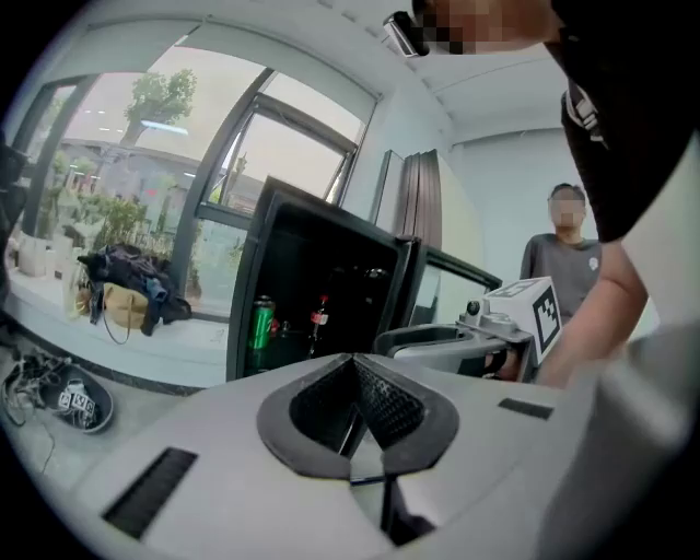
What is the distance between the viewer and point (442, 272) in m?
0.430

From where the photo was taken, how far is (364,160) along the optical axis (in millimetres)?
1041

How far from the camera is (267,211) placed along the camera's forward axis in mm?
243

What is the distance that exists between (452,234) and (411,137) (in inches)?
39.97

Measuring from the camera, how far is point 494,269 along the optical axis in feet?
3.658

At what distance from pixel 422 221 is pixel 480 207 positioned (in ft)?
3.443

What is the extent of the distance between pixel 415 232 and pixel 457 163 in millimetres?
1504

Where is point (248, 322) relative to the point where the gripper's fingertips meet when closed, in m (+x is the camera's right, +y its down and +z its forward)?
(-0.185, 0.025, 0.145)

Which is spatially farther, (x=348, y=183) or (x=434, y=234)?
(x=348, y=183)

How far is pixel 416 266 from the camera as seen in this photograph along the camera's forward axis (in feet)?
1.297

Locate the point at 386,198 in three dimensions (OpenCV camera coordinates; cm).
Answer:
(21.9, -48.3, 94.1)

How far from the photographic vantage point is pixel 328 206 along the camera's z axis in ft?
0.982

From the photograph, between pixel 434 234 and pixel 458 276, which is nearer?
pixel 458 276

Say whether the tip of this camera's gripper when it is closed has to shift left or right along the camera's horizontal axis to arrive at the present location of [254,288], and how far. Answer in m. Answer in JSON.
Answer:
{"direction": "left", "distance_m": 0.170}

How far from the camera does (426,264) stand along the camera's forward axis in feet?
1.328

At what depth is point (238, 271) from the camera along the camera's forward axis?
23.6cm

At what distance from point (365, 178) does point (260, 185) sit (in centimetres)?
71.7

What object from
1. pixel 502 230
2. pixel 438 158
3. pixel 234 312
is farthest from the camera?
pixel 502 230

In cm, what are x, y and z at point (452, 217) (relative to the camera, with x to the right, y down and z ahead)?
(56.1, -33.4, 80.1)

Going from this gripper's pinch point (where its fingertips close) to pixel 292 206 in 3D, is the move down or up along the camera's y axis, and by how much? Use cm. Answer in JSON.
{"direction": "up", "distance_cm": 17.8}

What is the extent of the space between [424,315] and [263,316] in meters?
0.441

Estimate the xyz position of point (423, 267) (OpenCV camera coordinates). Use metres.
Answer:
(0.187, -0.025, 0.402)

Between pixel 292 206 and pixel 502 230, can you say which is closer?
pixel 292 206

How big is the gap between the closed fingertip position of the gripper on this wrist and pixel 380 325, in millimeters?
341

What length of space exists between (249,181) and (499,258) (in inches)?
78.34

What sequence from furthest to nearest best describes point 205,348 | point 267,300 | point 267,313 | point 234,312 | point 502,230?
1. point 502,230
2. point 205,348
3. point 267,300
4. point 267,313
5. point 234,312

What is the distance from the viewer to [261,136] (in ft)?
2.848
